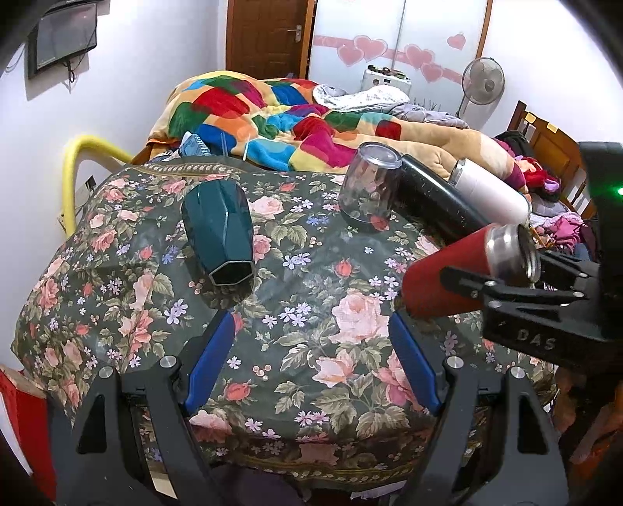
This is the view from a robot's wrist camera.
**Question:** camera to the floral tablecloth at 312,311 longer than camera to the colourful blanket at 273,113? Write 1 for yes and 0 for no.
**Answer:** 0

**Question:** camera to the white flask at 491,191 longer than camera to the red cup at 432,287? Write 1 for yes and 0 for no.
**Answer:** 1

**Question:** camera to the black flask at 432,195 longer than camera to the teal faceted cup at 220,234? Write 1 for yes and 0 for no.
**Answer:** 1

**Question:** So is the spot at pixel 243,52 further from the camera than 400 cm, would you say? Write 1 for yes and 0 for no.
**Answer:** 0

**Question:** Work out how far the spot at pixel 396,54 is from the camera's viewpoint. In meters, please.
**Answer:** 1.408 m

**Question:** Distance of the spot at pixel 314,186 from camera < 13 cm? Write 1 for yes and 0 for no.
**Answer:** 0

